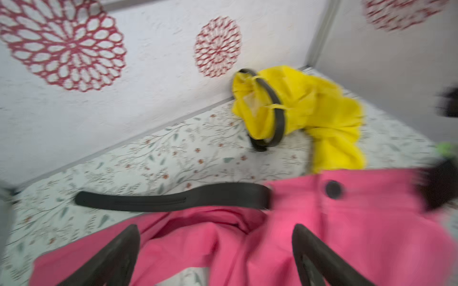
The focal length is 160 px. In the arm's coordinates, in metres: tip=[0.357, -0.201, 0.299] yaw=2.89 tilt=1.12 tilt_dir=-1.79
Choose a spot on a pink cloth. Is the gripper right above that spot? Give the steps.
Pink cloth: pixel (217, 246)
Where the gripper would land: (228, 259)
Offset right in the picture ≈ -0.021 m
Offset up in the picture ≈ 0.019 m
Picture right, in the arm's axes = (cos(yaw), sin(yaw)) = (cos(2.89), sin(2.89)) = (-0.969, 0.249)
Picture up, in the arm's axes = (-sin(yaw), cos(yaw)) = (-0.249, -0.969)
Move = offset right × picture right + offset up × picture up = -0.021 × (-0.969, 0.249) + 0.019 × (-0.249, -0.969) = (0.016, -0.024) m
New position = tip + move = (0.357, -0.201) + (0.016, -0.024) = (0.373, -0.225) m
Distance to move = √(0.016² + (-0.024)²) = 0.029 m
Lined up (within 0.02 m)? 0.029 ≥ 0.02, so no
